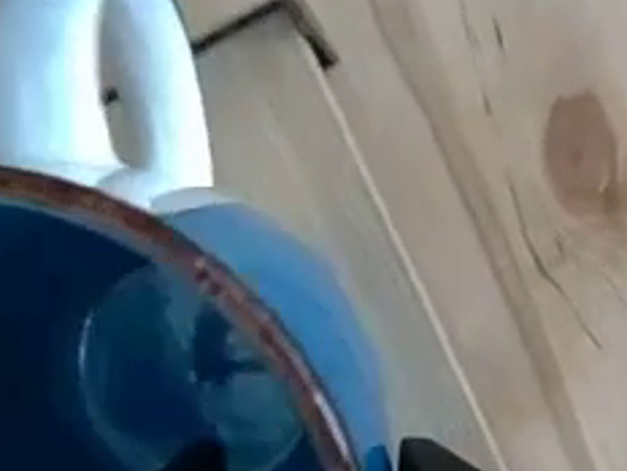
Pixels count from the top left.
[request] What's the range from the camera to the surface at x=247, y=182? [cm]
[reply] 23.2 centimeters.
[request] How far are the surface at x=247, y=182 and the surface at x=249, y=36 from each other? [cm]
[reply] 3.6 centimeters or so.
[request] Depth estimate for the surface at x=479, y=253, please. [cm]
[reply] It's 22.8 centimeters away.
